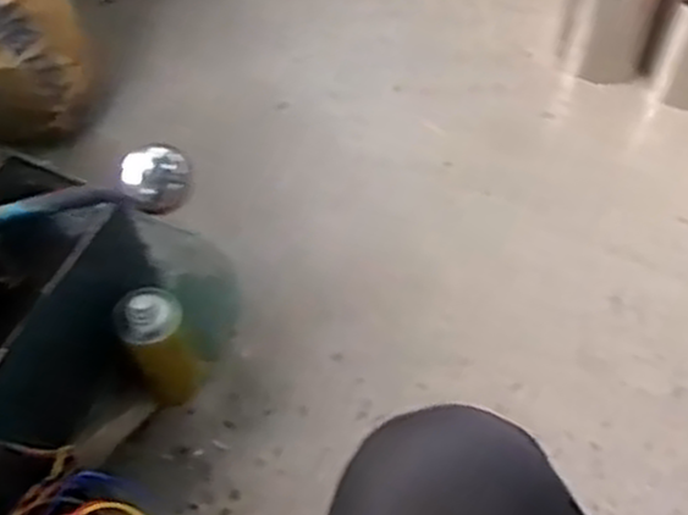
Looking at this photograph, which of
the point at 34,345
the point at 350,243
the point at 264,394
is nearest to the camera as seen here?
the point at 34,345

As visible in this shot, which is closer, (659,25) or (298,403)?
(298,403)

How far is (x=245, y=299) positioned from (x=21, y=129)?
34.4 cm

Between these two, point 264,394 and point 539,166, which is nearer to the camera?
point 264,394

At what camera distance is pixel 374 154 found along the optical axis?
1.18 metres

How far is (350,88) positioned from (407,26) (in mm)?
149

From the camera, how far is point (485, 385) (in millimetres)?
1046

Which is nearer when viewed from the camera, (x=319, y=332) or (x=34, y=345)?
(x=34, y=345)

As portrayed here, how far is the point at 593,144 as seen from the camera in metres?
1.23

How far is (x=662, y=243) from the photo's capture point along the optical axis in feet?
3.69

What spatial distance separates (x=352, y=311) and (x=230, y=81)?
0.35m

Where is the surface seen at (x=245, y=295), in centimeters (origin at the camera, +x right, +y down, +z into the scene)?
(-11.7, 4.5, 111.8)

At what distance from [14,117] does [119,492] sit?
0.49 meters

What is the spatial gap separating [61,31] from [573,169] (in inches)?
25.75

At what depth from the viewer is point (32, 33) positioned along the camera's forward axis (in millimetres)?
1136

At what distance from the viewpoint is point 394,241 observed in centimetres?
114.0

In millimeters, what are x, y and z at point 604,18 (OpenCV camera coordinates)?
(332, -305, 1217)

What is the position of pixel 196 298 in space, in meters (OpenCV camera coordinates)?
(-0.174, 0.048, 1.118)

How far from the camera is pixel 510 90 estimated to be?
4.140 feet

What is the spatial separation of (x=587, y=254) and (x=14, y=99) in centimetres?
70.6

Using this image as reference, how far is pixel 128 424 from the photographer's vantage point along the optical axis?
3.288 feet

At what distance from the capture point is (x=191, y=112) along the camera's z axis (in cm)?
117.4

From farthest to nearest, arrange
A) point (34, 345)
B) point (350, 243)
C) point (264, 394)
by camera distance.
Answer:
point (350, 243), point (264, 394), point (34, 345)
